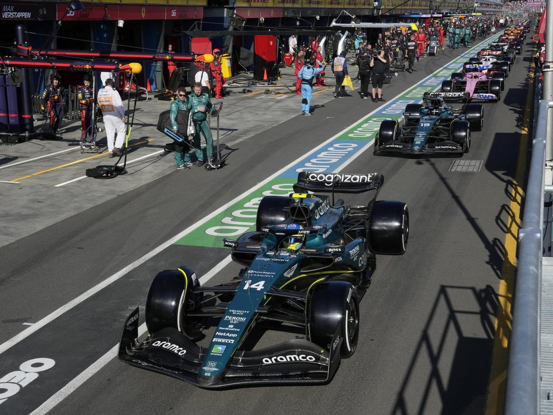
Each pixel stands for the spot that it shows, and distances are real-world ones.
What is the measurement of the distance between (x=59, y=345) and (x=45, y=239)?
3933mm

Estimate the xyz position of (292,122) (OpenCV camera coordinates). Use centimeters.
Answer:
(49, -266, 2169)

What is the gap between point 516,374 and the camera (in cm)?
201

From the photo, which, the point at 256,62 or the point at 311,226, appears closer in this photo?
the point at 311,226

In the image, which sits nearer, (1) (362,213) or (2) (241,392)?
(2) (241,392)

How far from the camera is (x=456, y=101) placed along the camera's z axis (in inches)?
900

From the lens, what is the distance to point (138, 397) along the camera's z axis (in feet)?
20.7

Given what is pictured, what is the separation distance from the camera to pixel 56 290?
8.92 metres

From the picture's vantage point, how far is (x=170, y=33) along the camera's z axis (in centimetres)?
3100

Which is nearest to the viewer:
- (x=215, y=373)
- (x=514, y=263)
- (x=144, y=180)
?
(x=215, y=373)

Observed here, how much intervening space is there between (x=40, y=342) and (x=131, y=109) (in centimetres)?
1679

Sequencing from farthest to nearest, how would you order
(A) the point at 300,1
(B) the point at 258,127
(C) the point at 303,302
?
(A) the point at 300,1 → (B) the point at 258,127 → (C) the point at 303,302

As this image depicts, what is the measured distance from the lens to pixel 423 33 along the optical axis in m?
47.1

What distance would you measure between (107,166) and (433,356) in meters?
9.97

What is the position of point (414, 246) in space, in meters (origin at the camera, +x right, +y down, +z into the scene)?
(2.01, 0.56, 10.11)

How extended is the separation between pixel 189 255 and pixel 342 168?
20.1ft

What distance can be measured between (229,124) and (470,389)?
1608 cm

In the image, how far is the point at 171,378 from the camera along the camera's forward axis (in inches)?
262

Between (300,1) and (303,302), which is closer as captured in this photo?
(303,302)

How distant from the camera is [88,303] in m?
8.48

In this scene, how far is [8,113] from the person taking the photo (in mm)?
18599

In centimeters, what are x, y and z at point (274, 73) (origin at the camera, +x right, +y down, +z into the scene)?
(-9, -632, 3294)

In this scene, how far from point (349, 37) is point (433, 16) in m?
7.35
